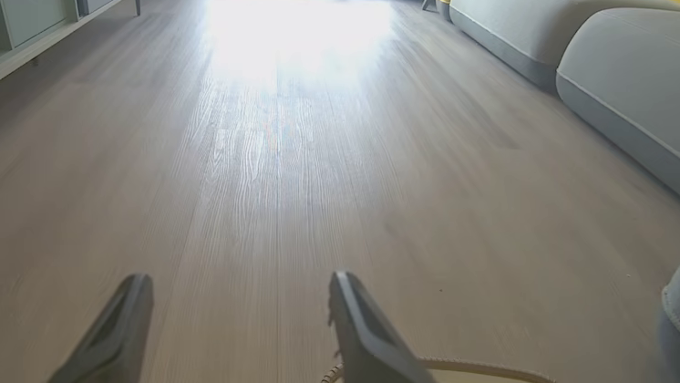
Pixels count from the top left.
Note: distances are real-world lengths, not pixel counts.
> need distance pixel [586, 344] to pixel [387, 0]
Approx. 3.015 m
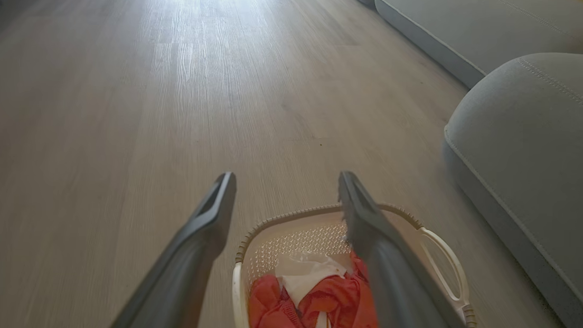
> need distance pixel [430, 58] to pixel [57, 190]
Approx. 1.462 m
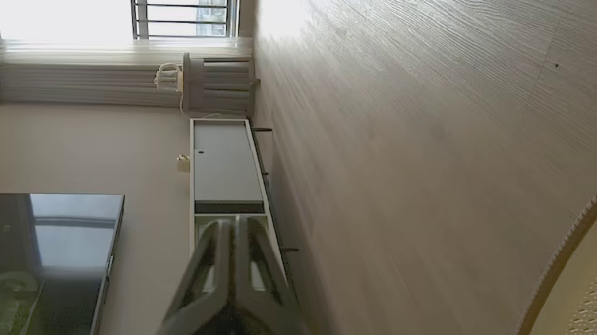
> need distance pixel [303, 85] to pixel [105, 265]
Approx. 1.246 m
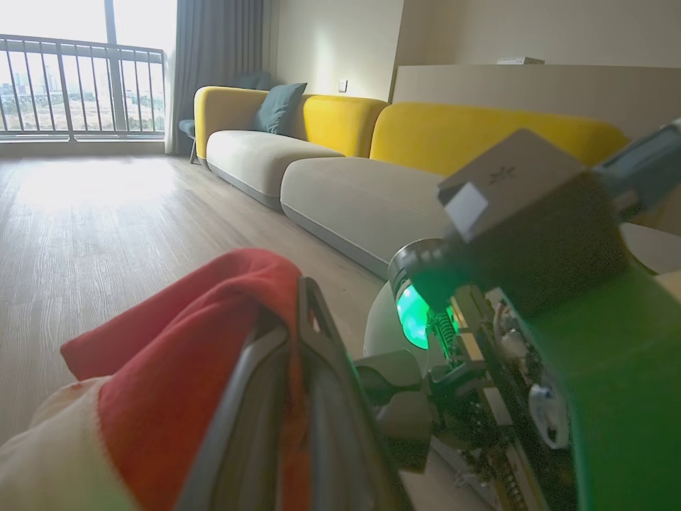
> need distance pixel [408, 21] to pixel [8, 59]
Approx. 3.219 m
